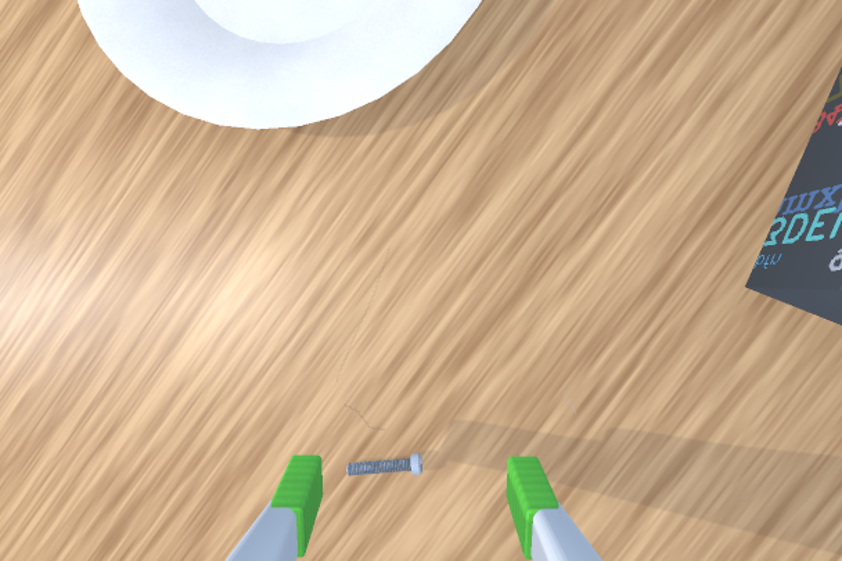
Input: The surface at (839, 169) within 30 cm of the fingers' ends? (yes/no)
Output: Yes
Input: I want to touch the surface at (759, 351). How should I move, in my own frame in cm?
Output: 10.4 cm to the right; 2.9 cm up; 1.8 cm forward
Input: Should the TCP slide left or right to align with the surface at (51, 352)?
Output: Left
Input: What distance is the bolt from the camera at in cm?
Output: 13.1 cm
